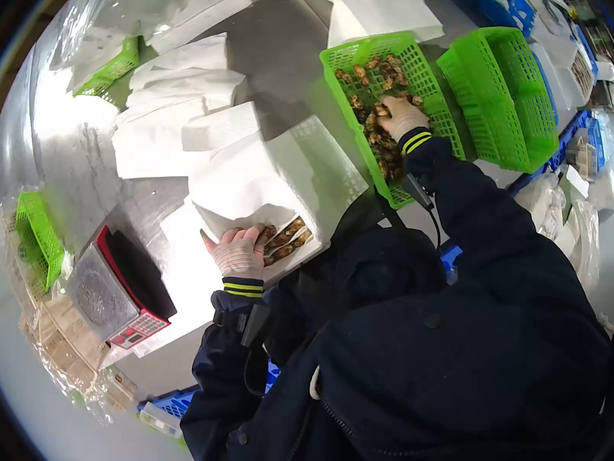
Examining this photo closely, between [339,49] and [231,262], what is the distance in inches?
17.22

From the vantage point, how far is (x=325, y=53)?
0.348m

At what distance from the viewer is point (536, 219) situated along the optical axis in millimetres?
998

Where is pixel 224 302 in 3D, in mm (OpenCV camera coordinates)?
(-131, 113, 345)

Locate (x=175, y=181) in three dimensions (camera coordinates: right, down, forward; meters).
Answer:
(-0.305, -0.111, 0.478)

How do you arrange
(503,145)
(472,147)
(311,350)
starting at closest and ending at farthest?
(311,350)
(503,145)
(472,147)

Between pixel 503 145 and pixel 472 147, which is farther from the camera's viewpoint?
pixel 472 147

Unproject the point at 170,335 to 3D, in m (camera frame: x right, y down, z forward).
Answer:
(-0.422, 0.318, 0.585)

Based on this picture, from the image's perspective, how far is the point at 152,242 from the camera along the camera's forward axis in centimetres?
51.5

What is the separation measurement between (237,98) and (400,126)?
0.352 meters

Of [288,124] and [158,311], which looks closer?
[288,124]

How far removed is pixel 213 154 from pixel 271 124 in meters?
0.150

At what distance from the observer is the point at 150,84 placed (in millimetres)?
396

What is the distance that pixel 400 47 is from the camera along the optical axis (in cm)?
39.9

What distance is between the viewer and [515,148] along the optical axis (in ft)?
1.132

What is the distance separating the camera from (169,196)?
48.5 cm

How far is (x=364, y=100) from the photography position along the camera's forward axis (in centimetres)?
46.0

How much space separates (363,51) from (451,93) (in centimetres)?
28.6

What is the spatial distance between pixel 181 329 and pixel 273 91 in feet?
2.218

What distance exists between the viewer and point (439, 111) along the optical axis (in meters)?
0.407

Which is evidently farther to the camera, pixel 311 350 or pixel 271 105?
pixel 271 105

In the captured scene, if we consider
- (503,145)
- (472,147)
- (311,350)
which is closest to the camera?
(311,350)

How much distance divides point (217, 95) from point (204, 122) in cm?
6.6
